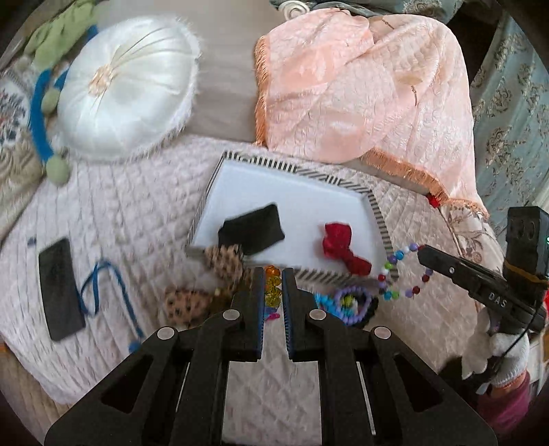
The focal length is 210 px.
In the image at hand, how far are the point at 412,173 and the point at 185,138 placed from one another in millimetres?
648

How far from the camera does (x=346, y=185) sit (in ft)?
1.43

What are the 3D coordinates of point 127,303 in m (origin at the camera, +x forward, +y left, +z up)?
(0.202, 0.176, -0.096)

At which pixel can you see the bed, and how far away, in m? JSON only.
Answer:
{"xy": [137, 213], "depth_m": 0.300}

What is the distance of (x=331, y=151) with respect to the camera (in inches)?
19.79

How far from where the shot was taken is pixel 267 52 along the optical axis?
0.38 metres

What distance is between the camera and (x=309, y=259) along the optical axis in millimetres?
322

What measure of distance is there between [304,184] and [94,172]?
0.46 metres

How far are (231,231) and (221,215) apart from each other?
0.252 feet

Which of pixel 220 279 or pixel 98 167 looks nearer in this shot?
pixel 220 279

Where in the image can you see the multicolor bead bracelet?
[405, 271]

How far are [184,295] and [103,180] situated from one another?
31.3 centimetres

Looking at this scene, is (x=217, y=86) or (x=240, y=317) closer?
(x=240, y=317)

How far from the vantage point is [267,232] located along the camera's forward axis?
302 millimetres

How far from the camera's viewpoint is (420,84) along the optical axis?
372mm

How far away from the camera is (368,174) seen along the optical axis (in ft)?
1.84

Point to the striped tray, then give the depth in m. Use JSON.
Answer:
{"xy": [376, 209], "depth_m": 0.405}

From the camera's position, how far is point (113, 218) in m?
0.28

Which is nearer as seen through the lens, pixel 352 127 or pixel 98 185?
pixel 98 185

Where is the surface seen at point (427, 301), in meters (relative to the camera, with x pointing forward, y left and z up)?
(0.319, -0.310, -0.153)
